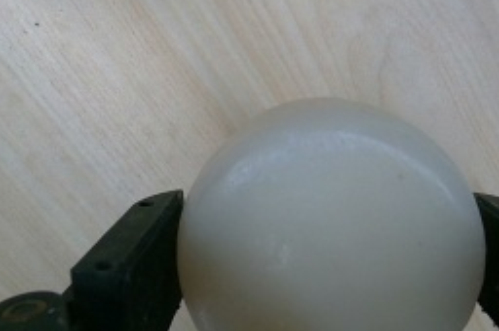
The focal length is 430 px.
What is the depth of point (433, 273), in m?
0.077
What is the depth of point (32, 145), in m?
0.157
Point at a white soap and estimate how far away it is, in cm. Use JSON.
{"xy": [330, 257], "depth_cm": 7.5}
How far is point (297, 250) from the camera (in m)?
0.075
